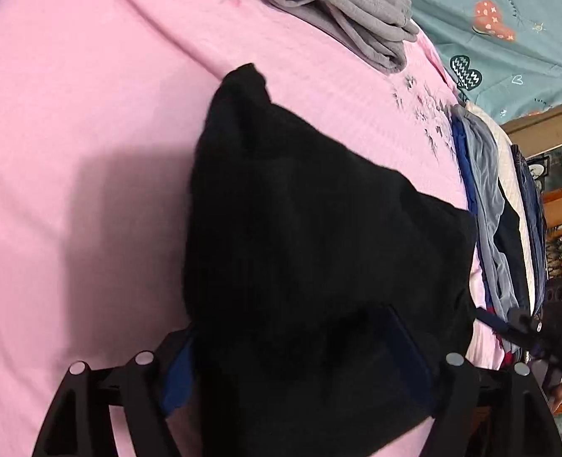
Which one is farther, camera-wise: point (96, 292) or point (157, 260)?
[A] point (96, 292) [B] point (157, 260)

[B]

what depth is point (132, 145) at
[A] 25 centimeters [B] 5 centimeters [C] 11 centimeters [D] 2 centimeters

[C]

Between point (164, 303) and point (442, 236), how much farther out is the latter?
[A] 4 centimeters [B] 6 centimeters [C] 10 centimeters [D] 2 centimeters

[B]

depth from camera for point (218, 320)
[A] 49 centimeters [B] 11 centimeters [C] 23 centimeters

[B]

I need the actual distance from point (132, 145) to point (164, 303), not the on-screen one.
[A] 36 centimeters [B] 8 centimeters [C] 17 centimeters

[B]

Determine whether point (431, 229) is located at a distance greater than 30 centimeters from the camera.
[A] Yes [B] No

[B]

